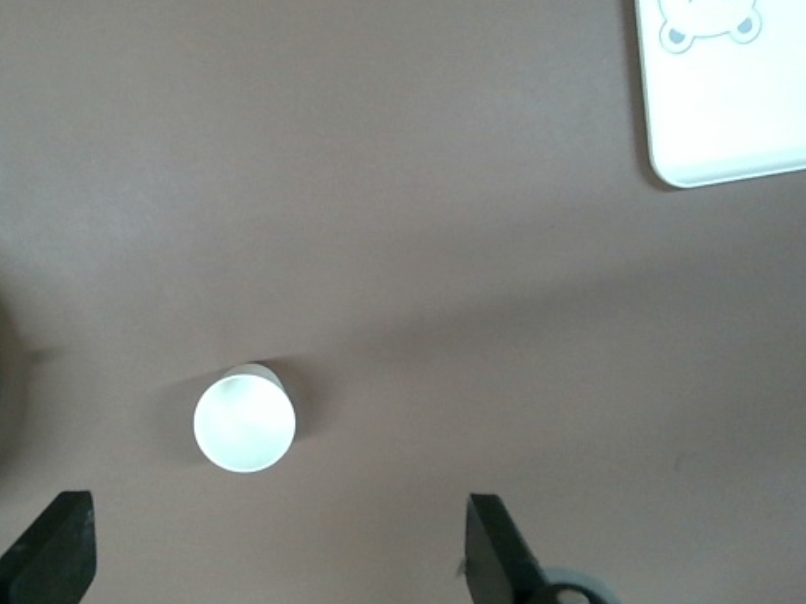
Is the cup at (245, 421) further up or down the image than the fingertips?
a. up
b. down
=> a
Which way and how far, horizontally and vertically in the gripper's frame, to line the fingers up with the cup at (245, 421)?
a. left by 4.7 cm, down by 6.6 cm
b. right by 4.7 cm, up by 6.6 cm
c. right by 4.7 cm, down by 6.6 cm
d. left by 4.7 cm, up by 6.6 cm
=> a
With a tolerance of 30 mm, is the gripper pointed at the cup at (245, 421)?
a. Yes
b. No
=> b
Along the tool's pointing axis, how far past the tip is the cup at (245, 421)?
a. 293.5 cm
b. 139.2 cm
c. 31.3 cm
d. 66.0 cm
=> c
